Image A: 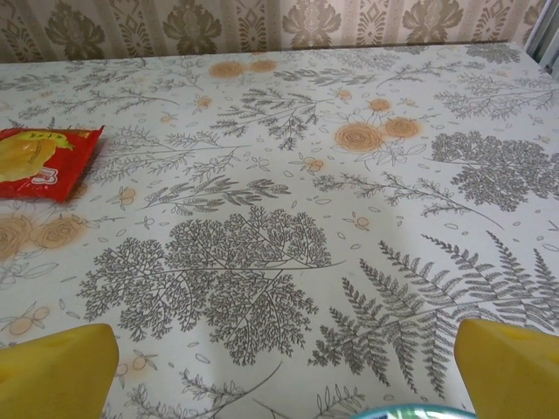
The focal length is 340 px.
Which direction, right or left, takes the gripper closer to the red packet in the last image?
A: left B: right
A
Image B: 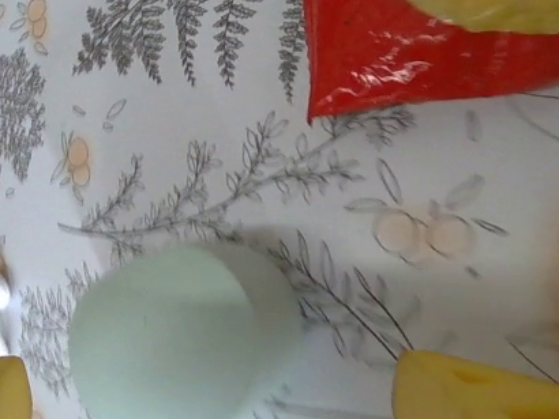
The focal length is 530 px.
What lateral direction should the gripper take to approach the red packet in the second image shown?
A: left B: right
B
